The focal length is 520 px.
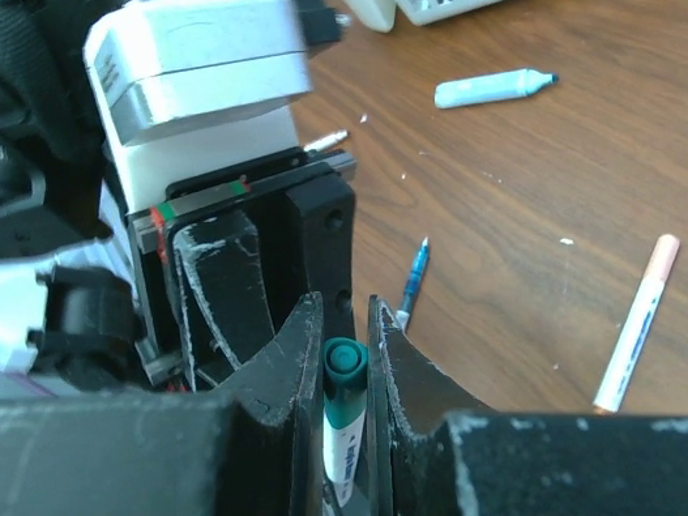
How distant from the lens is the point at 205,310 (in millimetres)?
151

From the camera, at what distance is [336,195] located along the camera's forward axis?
0.536 feet

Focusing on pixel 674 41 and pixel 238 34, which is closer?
pixel 238 34

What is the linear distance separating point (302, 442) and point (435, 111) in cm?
42.1

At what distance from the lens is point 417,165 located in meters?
0.446

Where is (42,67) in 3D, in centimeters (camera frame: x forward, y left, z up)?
(16.5, 9.8, 6.2)

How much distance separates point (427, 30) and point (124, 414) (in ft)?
1.732

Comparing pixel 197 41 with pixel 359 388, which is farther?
pixel 359 388

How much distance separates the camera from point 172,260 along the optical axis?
15.1 centimetres

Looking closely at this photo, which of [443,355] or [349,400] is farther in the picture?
[443,355]

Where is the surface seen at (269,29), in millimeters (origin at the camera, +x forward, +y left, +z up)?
(113, 17, 51)

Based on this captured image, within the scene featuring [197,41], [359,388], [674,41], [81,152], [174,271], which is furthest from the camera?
[674,41]

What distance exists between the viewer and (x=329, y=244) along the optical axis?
168 millimetres

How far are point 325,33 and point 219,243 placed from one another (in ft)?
0.206

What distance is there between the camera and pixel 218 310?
153 millimetres

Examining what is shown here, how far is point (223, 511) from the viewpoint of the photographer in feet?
0.135

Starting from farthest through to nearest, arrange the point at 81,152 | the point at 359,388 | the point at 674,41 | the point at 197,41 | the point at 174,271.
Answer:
the point at 674,41
the point at 81,152
the point at 174,271
the point at 359,388
the point at 197,41

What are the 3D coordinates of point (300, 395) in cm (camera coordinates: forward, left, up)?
(8.2, 0.7, -2.2)

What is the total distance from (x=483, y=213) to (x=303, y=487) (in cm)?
34.6

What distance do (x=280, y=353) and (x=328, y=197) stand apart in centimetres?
7.2

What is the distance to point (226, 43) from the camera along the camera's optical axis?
108 millimetres

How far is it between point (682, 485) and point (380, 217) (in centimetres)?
41.9

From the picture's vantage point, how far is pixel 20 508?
3.0 centimetres
